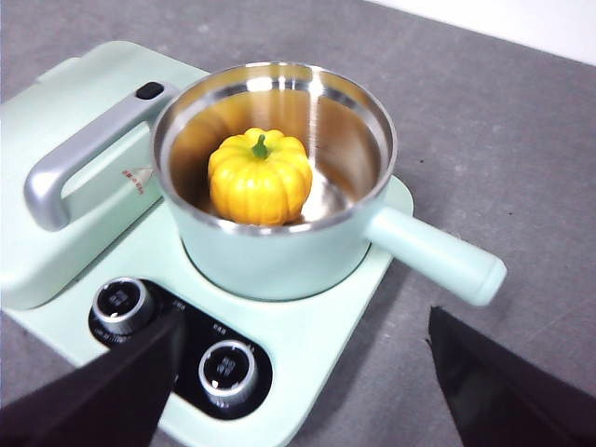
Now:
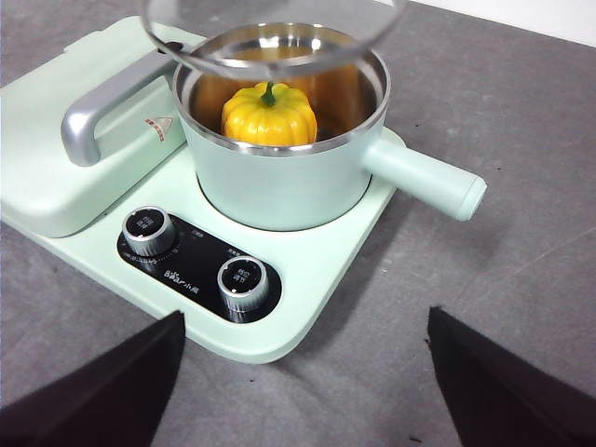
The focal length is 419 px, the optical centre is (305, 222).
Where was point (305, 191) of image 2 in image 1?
[300, 267]
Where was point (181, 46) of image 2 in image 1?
[161, 88]
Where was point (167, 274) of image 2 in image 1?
hidden
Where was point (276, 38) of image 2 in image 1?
[267, 80]
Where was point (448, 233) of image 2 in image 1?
hidden
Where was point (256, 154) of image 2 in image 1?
[244, 234]
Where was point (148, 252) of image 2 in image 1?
[123, 331]
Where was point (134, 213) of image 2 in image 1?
[106, 286]
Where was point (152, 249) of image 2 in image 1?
[127, 328]
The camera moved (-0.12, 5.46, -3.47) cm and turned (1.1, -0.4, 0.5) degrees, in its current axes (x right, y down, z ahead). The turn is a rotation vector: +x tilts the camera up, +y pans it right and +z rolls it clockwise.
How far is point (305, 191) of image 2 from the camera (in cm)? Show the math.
Same point in image 1: (300, 267)
Lens distortion: small
With the camera's turn undone = (300, 267) rotated by (-1.1, 0.4, -0.5) degrees = (303, 275)
Parallax in y = 275 − 191 = 84 px
Pixels from centre = 275 − 222 = 53 px
Depth = (focal length × move down − pixels from centre × move ahead) / parallax = (419 × 5.46 − 53 × (-3.47)) / 84 = (2287.74 − (-183.91)) / 84 = 2471.65 / 84 = 29.4 cm
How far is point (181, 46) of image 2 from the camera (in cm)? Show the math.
Same point in image 1: (161, 88)
Lens distortion: small
With the camera's turn undone = (161, 88) rotated by (-1.1, 0.4, -0.5) degrees = (164, 98)
Parallax in y = 98 − 46 = 52 px
Pixels from centre = 98 − 222 = -124 px
Depth = (focal length × move down − pixels from centre × move ahead) / parallax = (419 × 5.46 − (-124) × (-3.47)) / 52 = (2287.74 − 430.28) / 52 = 1857.46 / 52 = 35.7 cm
